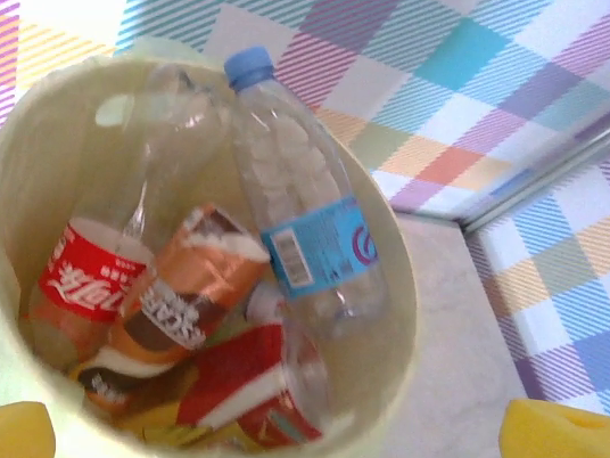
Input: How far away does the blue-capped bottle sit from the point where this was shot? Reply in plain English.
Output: Around 0.281 m.
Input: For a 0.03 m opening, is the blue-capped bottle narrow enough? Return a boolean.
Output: False
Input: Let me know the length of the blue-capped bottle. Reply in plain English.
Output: Probably 0.194 m.
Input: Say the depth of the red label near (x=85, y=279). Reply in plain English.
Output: Approximately 0.273 m.
